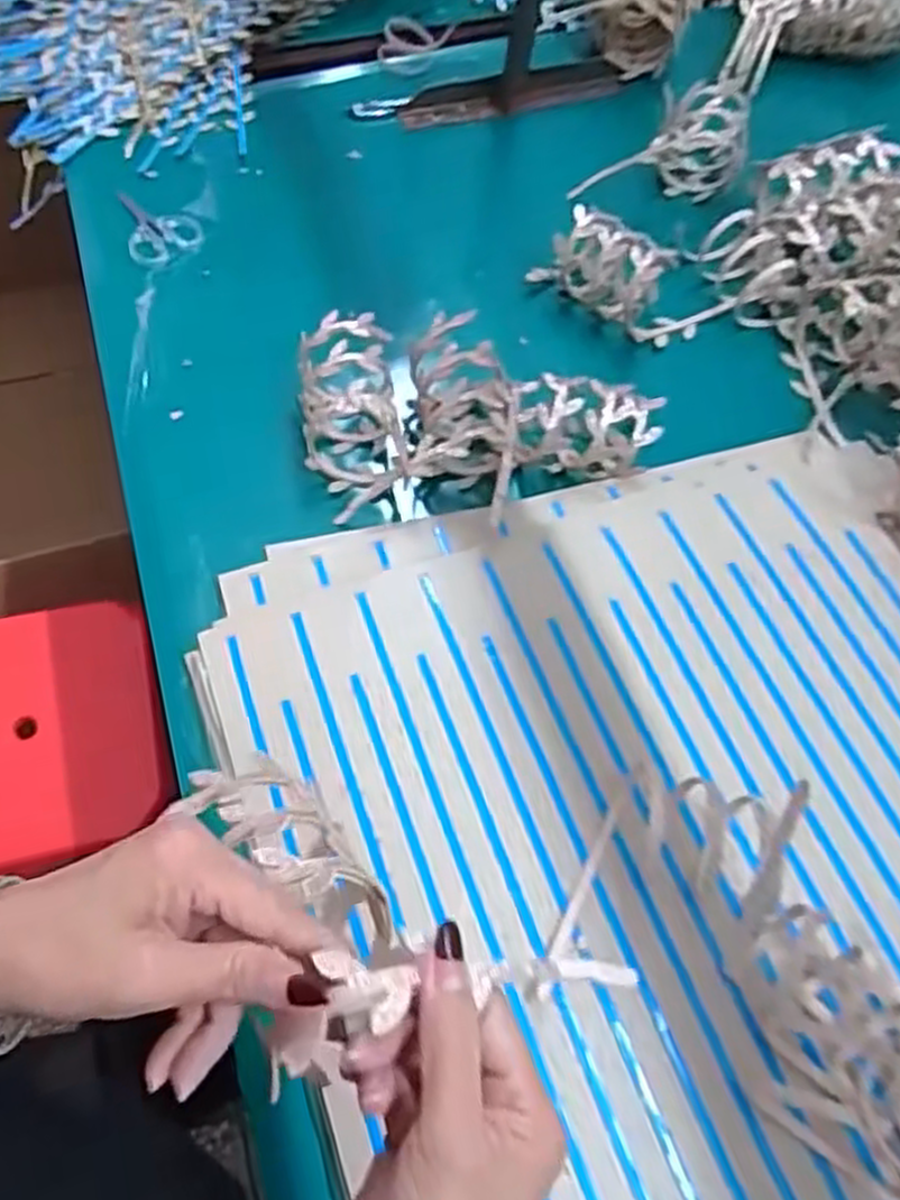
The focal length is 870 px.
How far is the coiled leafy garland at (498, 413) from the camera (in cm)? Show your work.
Endpoints: (298, 407), (662, 407)
Physical span ≈ 27.8 cm
Apparent span = 662 - 298 = 364 px
Distance from the camera = focal length * physical span / apparent span = 870 * 27.8 / 364 = 66.4 cm
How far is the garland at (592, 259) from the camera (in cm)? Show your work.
Endpoints: (553, 242), (658, 296)
Physical span ≈ 10.1 cm
Apparent span = sqrt((658 - 553)^2 + (296 - 242)^2) = 118 px
Distance from the camera = focal length * physical span / apparent span = 870 * 10.1 / 118 = 74.5 cm
